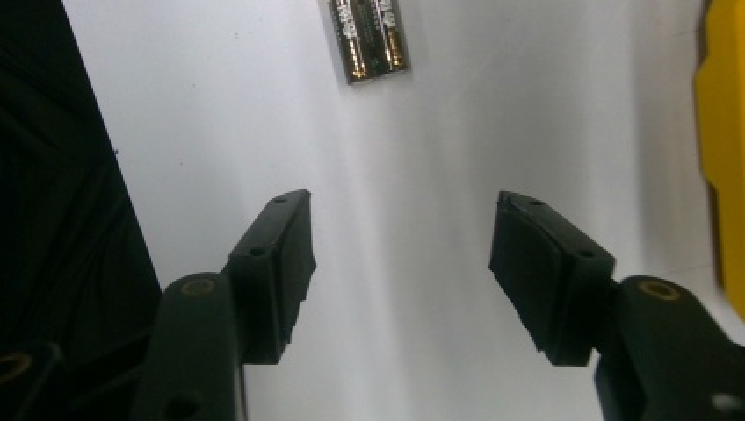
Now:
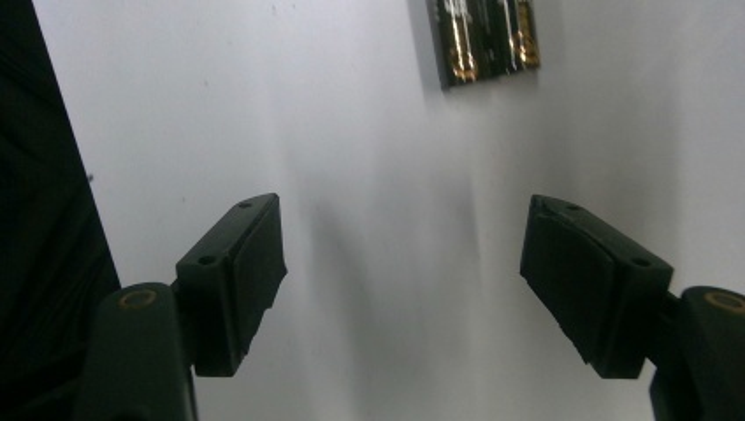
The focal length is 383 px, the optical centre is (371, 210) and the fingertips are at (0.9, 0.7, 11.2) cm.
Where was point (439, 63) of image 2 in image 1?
[344, 67]
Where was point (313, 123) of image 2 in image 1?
[267, 114]
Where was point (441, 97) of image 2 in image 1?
[349, 89]
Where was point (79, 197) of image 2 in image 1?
[89, 180]
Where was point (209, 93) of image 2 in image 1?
[197, 93]
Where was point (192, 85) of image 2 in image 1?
[184, 86]
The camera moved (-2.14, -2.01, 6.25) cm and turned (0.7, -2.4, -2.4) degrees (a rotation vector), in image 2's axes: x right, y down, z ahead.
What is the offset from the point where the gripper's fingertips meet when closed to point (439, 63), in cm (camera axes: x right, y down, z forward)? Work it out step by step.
Same point in image 1: (344, 67)
Lens distortion: small
Without the rotation = (344, 67) rotated by (-0.7, 2.4, 2.4) degrees = (366, 72)
Parallax in x = 366 − 439 = -73 px
Pixels from centre = 366 − 371 = -5 px
Depth = (focal length × move right − pixels from centre × move ahead) ÷ parallax = (383 × (-2.14) − (-5) × 6.25) ÷ (-73) = (-819.62 − (-31.25)) ÷ (-73) = -788.37 ÷ (-73) = 10.8 cm
Right of the camera = (x − centre x) × depth ÷ focal length = (439 − 371) × 10.8 ÷ 383 = 1.9 cm
Down from the camera = (y − centre y) × depth ÷ focal length = (63 − 210) × 10.8 ÷ 383 = -4.1 cm
From the fingertips = (right, down, depth) − fingertips = (1.9, -4.1, 10.8) − (0.9, 0.7, 11.2) = (1.0, -4.8, -0.4) cm
Between the fingers? no
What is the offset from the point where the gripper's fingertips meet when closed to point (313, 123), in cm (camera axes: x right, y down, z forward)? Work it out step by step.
Same point in image 1: (267, 114)
Lens distortion: small
Without the rotation = (267, 114) rotated by (-0.7, 2.4, 2.4) degrees = (288, 116)
Parallax in x = 288 − 313 = -25 px
Pixels from centre = 288 − 371 = -83 px
Depth = (focal length × move right − pixels from centre × move ahead) ÷ parallax = (383 × (-2.14) − (-83) × 6.25) ÷ (-25) = (-819.62 − (-518.75)) ÷ (-25) = -300.87 ÷ (-25) = 12.0 cm
Right of the camera = (x − centre x) × depth ÷ focal length = (313 − 371) × 12.0 ÷ 383 = -1.8 cm
Down from the camera = (y − centre y) × depth ÷ focal length = (123 − 210) × 12.0 ÷ 383 = -2.7 cm
From the fingertips = (right, down, depth) − fingertips = (-1.8, -2.7, 12.0) − (0.9, 0.7, 11.2) = (-2.7, -3.4, 0.8) cm
Between the fingers? no
